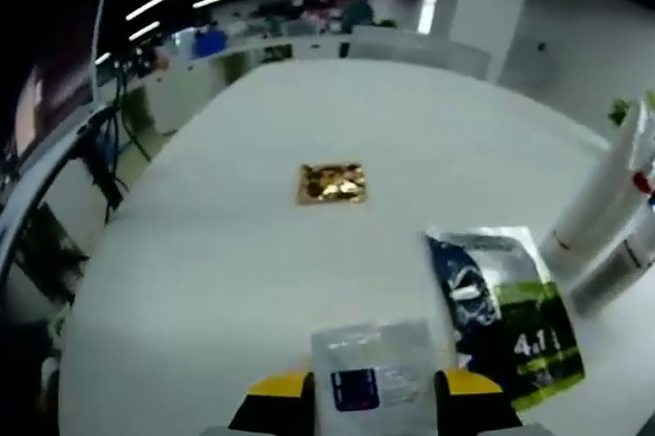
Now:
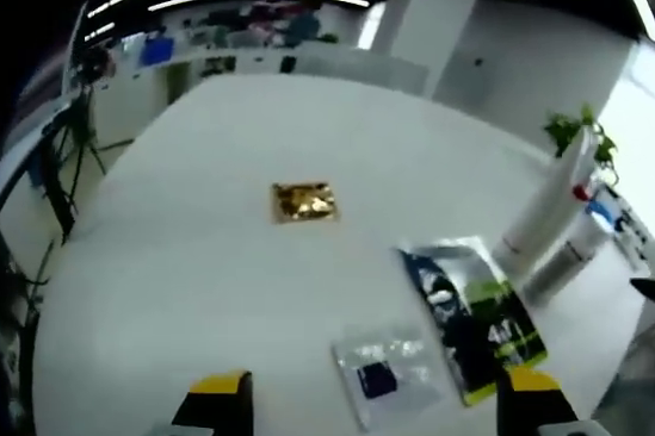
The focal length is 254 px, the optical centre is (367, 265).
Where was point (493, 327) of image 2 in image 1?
[523, 336]
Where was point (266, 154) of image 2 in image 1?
[303, 137]
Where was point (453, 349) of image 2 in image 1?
[469, 358]
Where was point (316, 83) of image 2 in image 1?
[369, 67]
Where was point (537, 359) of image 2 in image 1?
[572, 380]
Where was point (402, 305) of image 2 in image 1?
[418, 299]
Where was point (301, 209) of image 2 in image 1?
[327, 190]
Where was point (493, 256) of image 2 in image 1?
[539, 251]
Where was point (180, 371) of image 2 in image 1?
[185, 341]
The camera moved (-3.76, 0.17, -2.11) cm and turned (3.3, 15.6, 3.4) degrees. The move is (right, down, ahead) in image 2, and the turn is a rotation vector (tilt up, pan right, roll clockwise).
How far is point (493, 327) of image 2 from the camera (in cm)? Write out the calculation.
In image 1: (523, 336)
Lens distortion: too large to triangulate
Depth by eye ≈ 19.9 cm
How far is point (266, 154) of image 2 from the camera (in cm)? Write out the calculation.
In image 1: (303, 137)
Lens distortion: too large to triangulate
Depth by eye ≈ 28.6 cm
